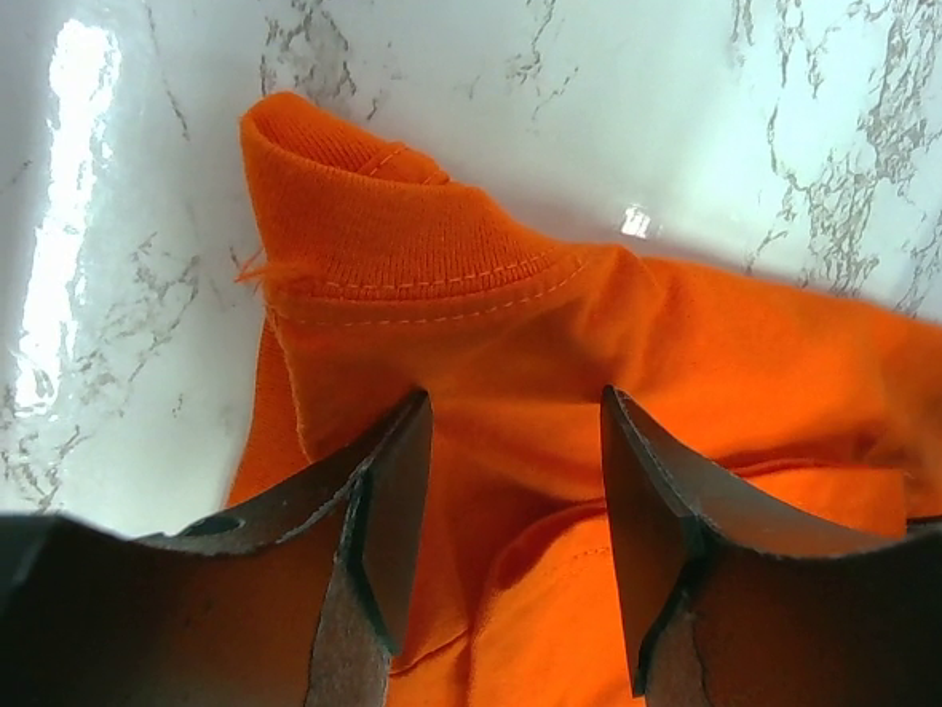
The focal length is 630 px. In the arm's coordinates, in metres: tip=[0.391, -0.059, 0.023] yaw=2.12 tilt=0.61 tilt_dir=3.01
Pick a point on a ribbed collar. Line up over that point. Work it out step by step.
Ribbed collar: pixel (383, 236)
Spot straight below the gripper: (513, 404)
Offset right in the picture ≈ -0.028 m
Offset up in the picture ≈ 0.046 m
Picture right, in the arm's axes = (cos(yaw), sin(yaw)) = (cos(2.12), sin(2.12)) = (-0.522, 0.853)
Picture up, in the arm's axes = (-sin(yaw), cos(yaw)) = (-0.853, -0.522)
Move = offset right × picture right + offset up × picture up = -0.028 × (-0.522, 0.853) + 0.046 × (-0.853, -0.522) = (-0.025, -0.048) m
New position = tip + move = (0.391, -0.059) + (-0.025, -0.048) = (0.366, -0.107) m
Distance to move = √((-0.025)² + (-0.048)²) = 0.054 m
Lined up to begin with (within 0.02 m)? 0.054 ≥ 0.02, so no
